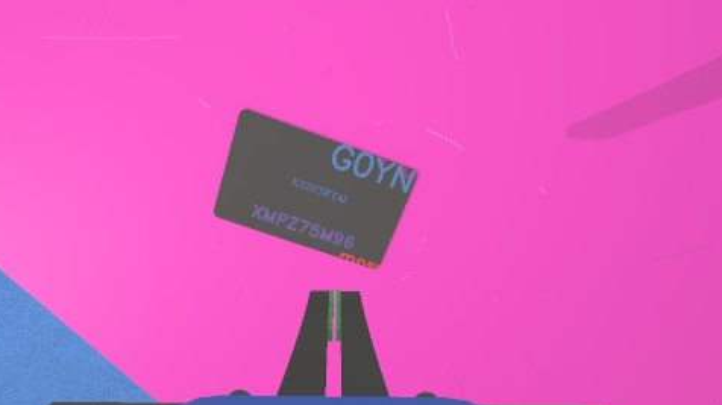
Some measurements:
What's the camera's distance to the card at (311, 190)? 20.9 centimetres
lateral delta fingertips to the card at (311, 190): 1.1 centimetres left
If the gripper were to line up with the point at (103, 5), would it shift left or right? left
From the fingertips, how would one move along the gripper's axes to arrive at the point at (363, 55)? 1.2 centimetres right, 8.2 centimetres up and 6.2 centimetres forward
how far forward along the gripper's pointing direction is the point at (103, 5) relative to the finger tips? 6.4 centimetres
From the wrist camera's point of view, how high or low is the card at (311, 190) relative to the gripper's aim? 2.3 centimetres up
